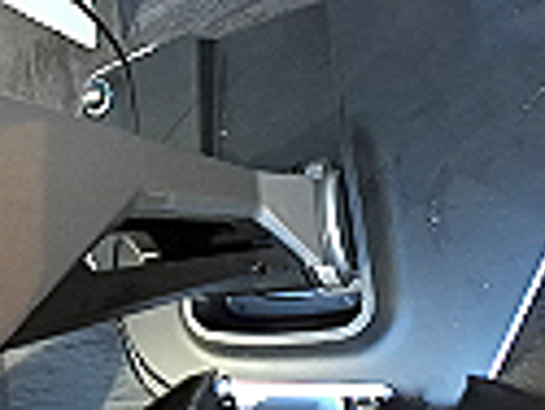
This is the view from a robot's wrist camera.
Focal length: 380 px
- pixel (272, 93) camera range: 52 centimetres.
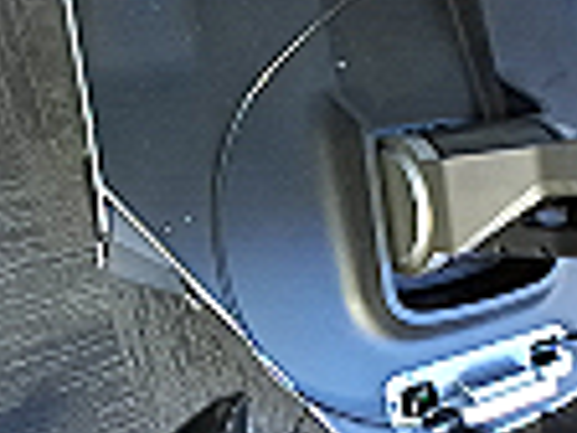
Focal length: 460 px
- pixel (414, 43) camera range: 52 centimetres.
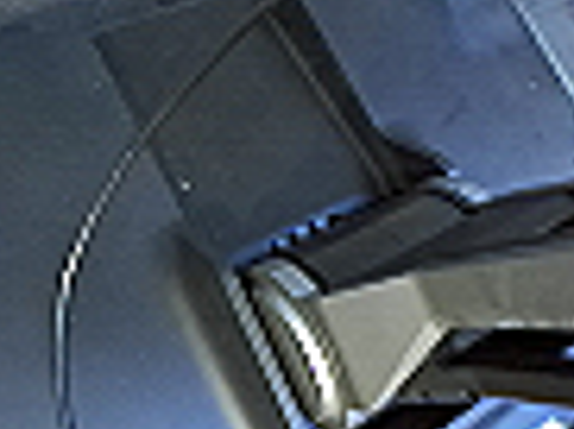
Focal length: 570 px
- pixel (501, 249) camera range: 24 centimetres.
